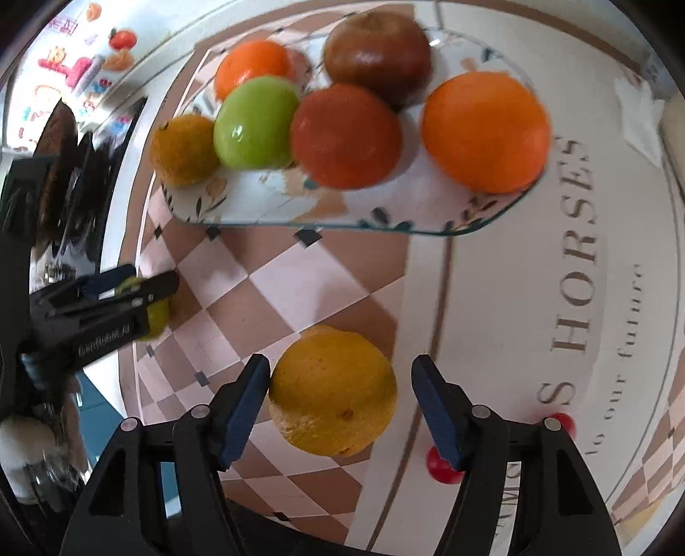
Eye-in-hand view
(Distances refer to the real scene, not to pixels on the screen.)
Q1. Now find how far the point at (346, 439) is from the point at (437, 277).
A1. 9.4 centimetres

Q2. Tell me which of the point at (228, 129) and the point at (177, 342) sits nearer to the lens.
A2. the point at (228, 129)

Q3. Which is closer: the point at (437, 277), the point at (228, 368)?
A3. the point at (437, 277)

Q4. The point at (159, 394) closer than the point at (398, 500)?
A4. no

Q5. What's the depth to the point at (346, 439)?
A5. 9.4 centimetres

